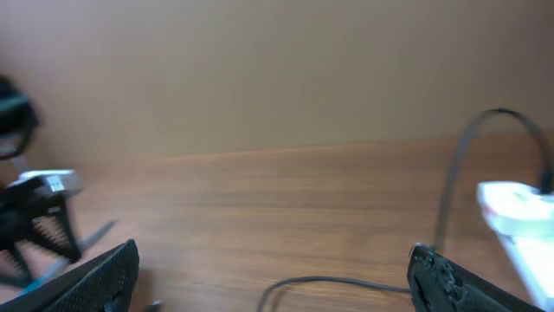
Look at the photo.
If the camera pans right, does the socket at x=519, y=217 leave the frame earlier or later than whatever is at the centre right now?
later

If the charger at x=346, y=284 tows the socket at x=519, y=217 behind it, which way is the pair heading in the image, left or right?
left

If the image is read out row by row starting from the top, is the socket at x=519, y=217 reached after the charger at x=346, y=284?
no

